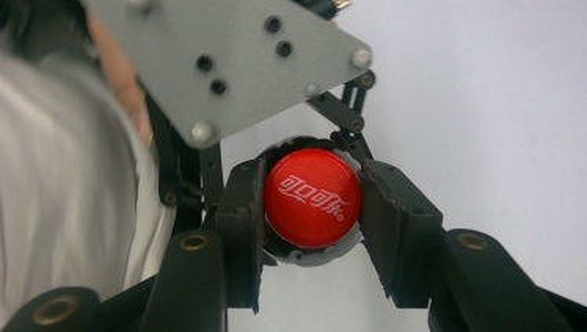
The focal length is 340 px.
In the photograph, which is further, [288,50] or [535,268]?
[535,268]

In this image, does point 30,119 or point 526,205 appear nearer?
point 30,119

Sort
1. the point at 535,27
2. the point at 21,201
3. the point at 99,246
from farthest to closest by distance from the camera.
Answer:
the point at 535,27, the point at 99,246, the point at 21,201

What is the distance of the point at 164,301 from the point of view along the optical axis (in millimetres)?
53

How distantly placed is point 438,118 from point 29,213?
0.356 m

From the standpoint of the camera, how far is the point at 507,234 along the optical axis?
0.307m

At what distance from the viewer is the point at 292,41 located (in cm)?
9.0

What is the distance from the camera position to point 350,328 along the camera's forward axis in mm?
295

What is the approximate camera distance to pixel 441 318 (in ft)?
0.230

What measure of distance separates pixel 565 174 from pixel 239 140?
30.1 cm

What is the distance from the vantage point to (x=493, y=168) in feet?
1.042

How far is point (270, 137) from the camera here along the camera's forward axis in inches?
12.94

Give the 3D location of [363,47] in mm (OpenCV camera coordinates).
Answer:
(19, -33, 95)

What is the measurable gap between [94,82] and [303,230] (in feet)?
1.180

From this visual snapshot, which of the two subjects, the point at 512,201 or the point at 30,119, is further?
the point at 512,201

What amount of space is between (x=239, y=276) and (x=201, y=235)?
0.013m

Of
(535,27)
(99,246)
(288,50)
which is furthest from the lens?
(535,27)

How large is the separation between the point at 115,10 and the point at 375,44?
304 mm

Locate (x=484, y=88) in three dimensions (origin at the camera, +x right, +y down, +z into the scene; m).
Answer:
(0.182, -0.074, 0.331)

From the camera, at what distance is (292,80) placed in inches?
3.70

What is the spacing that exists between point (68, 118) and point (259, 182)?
0.934ft

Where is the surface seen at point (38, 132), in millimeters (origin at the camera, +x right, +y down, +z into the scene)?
(-209, -28, 271)

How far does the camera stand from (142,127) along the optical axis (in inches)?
6.09
